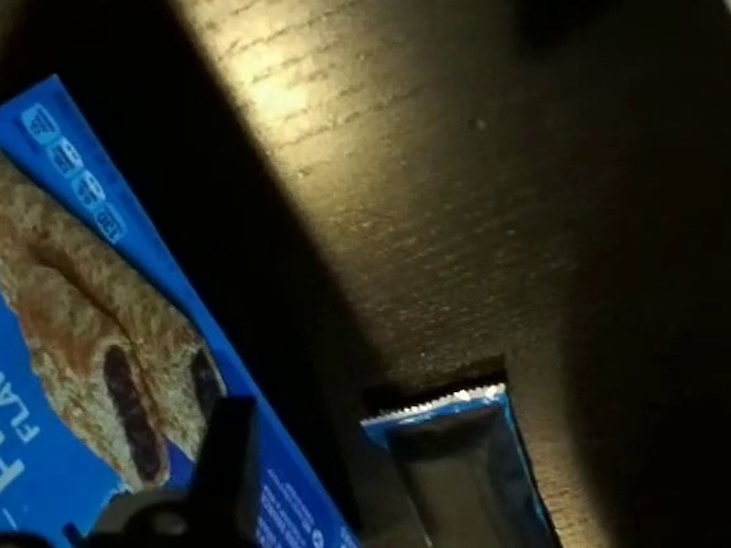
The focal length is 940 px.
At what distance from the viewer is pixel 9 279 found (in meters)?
0.234

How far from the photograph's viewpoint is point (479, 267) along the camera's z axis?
295mm

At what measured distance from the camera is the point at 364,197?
0.289 m

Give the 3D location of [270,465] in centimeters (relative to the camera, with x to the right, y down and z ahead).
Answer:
(-3.2, 6.4, 30.9)

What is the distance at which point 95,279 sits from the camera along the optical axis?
0.262 m

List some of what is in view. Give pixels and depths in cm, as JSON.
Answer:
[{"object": "bar", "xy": [481, 505], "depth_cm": 33.9}]

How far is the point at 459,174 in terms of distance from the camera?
0.920ft

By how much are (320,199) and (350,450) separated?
0.324 feet

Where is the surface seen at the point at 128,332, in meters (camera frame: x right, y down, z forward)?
(-0.068, 0.017, 0.266)

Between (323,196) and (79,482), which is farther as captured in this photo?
(323,196)

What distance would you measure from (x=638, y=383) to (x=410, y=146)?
0.356 feet

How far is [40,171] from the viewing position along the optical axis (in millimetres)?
259

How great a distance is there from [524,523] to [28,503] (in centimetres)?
18.8

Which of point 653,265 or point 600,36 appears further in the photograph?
point 653,265

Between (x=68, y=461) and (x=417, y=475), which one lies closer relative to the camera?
(x=68, y=461)

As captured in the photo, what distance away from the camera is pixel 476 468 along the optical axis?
330mm

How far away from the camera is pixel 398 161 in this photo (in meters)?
0.282
